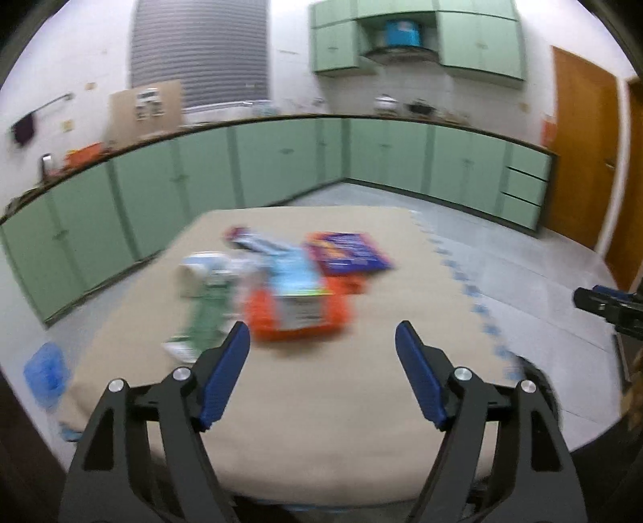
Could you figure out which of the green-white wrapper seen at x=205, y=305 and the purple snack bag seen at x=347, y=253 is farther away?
the purple snack bag
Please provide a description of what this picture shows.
A two-fingered gripper with blue pads faces a beige-covered table holding a pile of colourful packages, in a kitchen with green cabinets and white walls.
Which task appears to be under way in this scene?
Apparently picking up or sorting packaged items.
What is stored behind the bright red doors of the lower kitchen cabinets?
The lower cabinet doors are green, and closed.
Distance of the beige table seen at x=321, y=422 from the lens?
around 0.181 m
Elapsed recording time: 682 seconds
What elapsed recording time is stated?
The stated elapsed recording time is 682 seconds.
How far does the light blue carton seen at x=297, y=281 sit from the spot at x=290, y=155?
around 1.930 m
